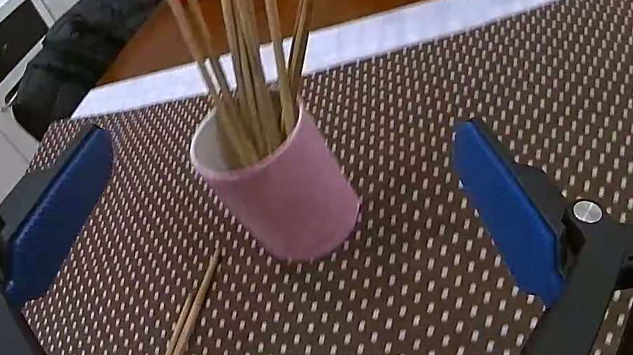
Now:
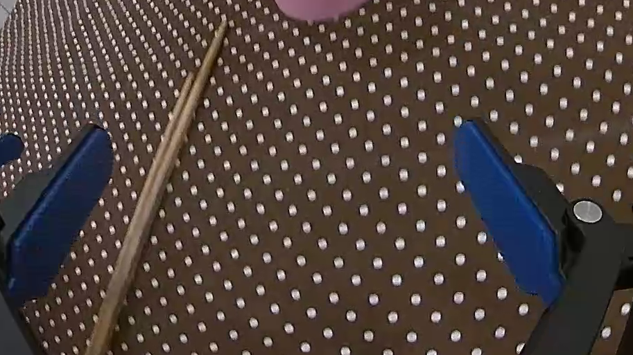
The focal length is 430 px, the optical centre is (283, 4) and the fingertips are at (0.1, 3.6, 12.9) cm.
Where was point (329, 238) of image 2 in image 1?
out of view
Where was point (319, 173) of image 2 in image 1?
out of view
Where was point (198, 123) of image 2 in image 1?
[196, 336]
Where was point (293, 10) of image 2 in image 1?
[275, 250]
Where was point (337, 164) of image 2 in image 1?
out of view
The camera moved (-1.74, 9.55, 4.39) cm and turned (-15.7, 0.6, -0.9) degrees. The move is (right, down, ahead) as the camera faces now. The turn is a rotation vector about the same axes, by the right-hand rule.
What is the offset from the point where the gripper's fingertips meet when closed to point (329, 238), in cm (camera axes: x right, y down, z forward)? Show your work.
In image 1: out of view, so can't triangulate
Depth ~ 16.7 cm
Right of the camera ~ 2.0 cm
Down from the camera ~ 10.2 cm
From the fingertips = (right, down, depth) - fingertips = (2.0, 10.2, 16.7) - (0.1, 3.6, 12.9) = (1.9, 6.6, 3.8) cm
Would the fingertips close on that exact spot? no
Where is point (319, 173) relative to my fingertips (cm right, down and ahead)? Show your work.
In image 1: out of view, so can't triangulate
Depth ~ 19.3 cm
Right of the camera ~ 1.7 cm
Down from the camera ~ 8.1 cm
From the fingertips = (right, down, depth) - fingertips = (1.7, 8.1, 19.3) - (0.1, 3.6, 12.9) = (1.6, 4.5, 6.4) cm
Would the fingertips close on that exact spot? no
